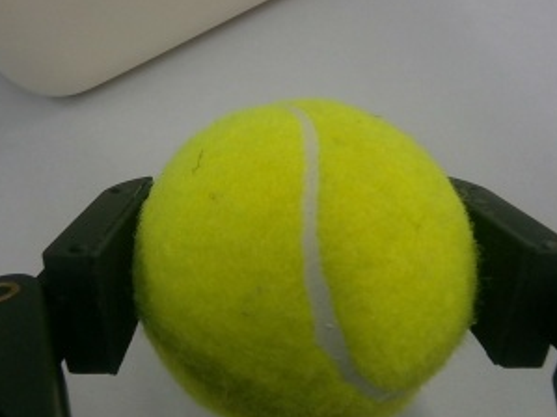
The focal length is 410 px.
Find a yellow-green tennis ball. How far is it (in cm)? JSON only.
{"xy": [304, 269], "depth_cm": 6.2}
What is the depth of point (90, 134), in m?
0.197
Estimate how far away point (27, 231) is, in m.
0.180
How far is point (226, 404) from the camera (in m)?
0.068
